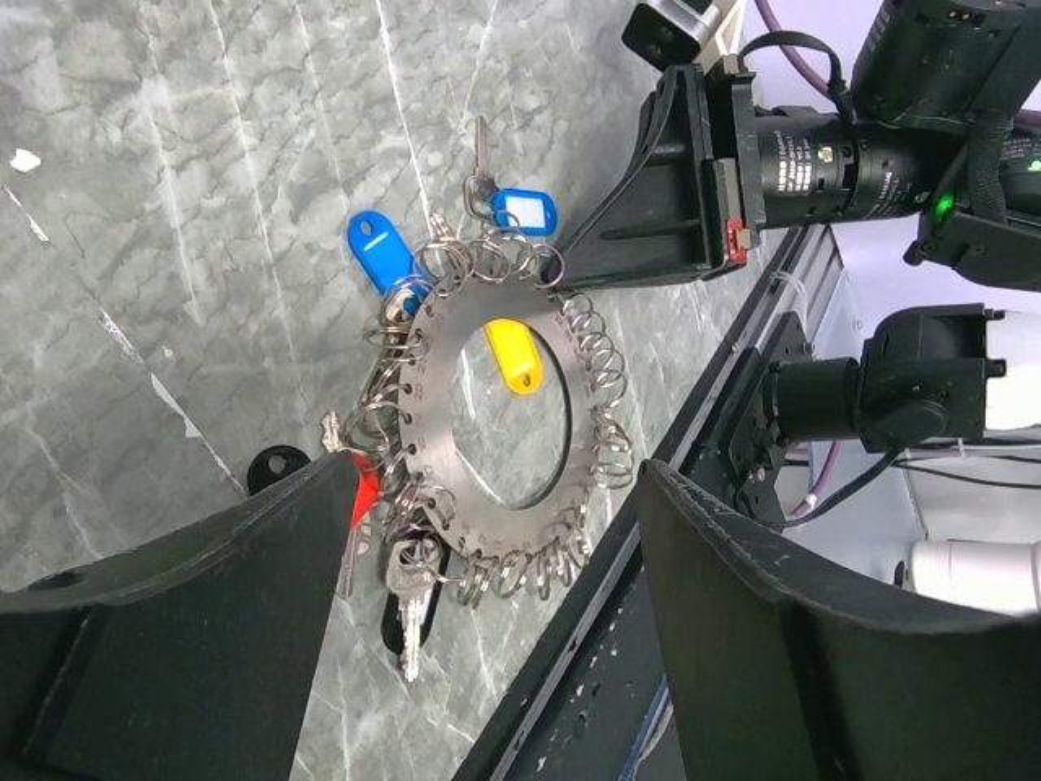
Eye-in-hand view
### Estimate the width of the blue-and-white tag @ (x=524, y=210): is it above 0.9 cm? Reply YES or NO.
YES

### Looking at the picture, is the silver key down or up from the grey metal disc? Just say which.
down

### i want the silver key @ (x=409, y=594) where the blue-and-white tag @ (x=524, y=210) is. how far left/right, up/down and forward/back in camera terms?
right by 4.5 cm, up by 16.8 cm, forward by 6.6 cm

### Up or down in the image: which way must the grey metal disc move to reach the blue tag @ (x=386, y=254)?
up

